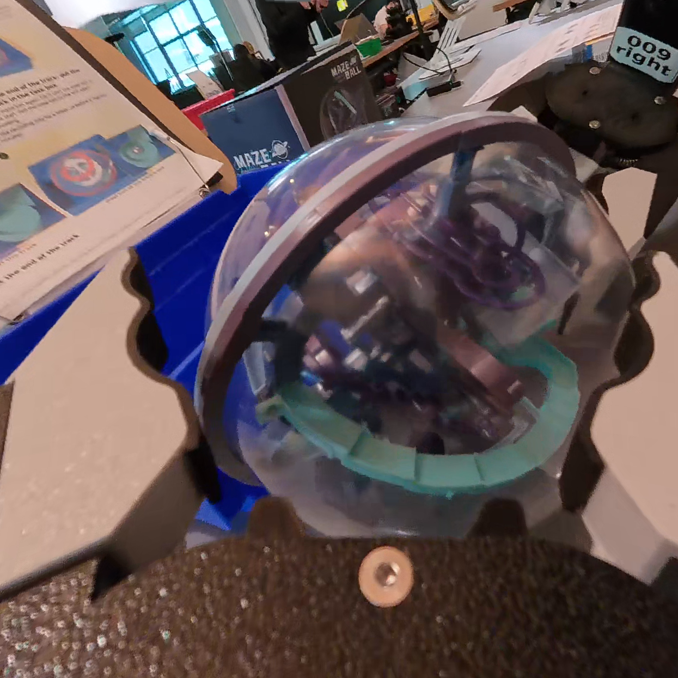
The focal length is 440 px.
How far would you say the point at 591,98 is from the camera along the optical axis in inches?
8.57

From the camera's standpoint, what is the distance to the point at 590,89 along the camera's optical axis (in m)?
0.219

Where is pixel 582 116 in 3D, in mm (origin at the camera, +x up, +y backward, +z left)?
(125, -216, -138)

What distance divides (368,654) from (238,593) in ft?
0.051

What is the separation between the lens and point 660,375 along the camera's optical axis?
0.251 ft

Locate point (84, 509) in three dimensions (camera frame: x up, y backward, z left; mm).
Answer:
(-22, -69, 34)

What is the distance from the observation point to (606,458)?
66 millimetres

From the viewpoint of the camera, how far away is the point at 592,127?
0.699 feet

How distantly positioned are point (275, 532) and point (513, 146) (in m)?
0.111

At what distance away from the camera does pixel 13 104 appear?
1.269 feet

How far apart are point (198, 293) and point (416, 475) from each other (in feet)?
1.122

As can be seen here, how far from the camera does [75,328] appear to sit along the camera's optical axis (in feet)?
0.326

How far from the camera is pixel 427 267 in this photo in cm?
11.1

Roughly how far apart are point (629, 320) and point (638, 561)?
0.172 ft

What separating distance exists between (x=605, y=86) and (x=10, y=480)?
299 millimetres

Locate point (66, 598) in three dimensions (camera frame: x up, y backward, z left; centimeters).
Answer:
(-2.9, -6.1, 3.1)

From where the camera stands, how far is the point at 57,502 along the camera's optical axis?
70 millimetres
